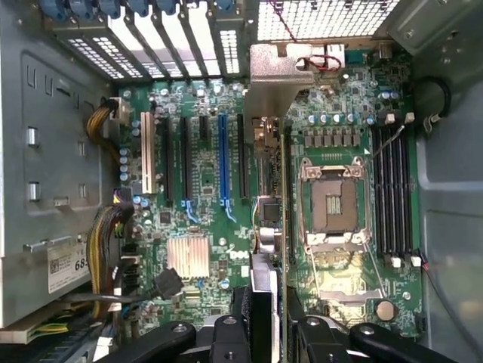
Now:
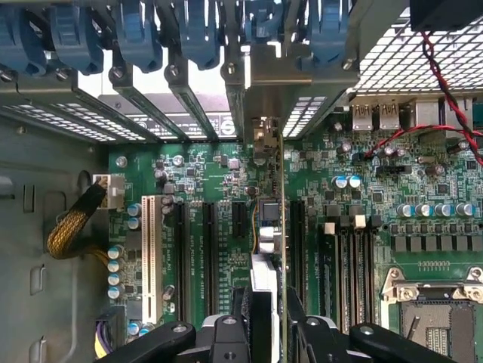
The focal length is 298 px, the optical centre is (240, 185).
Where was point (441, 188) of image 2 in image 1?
[335, 106]
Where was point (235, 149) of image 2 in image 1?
[201, 84]
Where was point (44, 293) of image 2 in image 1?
[85, 159]
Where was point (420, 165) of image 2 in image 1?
[322, 91]
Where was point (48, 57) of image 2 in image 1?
[94, 11]
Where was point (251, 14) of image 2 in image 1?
out of view
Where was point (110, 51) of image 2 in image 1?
[124, 7]
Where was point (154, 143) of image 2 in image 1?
[148, 81]
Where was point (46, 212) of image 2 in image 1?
[84, 112]
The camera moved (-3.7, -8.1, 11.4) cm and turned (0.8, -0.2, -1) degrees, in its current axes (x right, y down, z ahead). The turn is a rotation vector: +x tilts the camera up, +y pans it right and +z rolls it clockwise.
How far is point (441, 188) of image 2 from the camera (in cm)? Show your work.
In image 1: (335, 106)
Lens distortion: small
Without the rotation = (335, 106) rotated by (-0.8, 0.2, 1) degrees = (337, 112)
Shift in x = 337 − 441 = -104 px
Pixels from centre = 337 − 240 = 97 px
Depth = (focal length × move right − pixels from centre × move ahead) / shift = (298 × (-3.7) − 97 × 11.4) / (-104) = (-1102.6 − 1105.8) / (-104) = -2208.4 / (-104) = 21.2 cm
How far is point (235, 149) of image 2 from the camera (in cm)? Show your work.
In image 1: (201, 84)
Lens distortion: small
Without the rotation = (201, 84) rotated by (-0.8, 0.2, 1) degrees = (204, 88)
Shift in y = 88 − 149 = -61 px
Pixels from centre = 88 − 185 = -97 px
Depth = (focal length × move down − pixels from centre × move ahead) / shift = (298 × (-8.1) − (-97) × 11.4) / (-61) = (-2413.8 − (-1105.8)) / (-61) = -1308 / (-61) = 21.4 cm
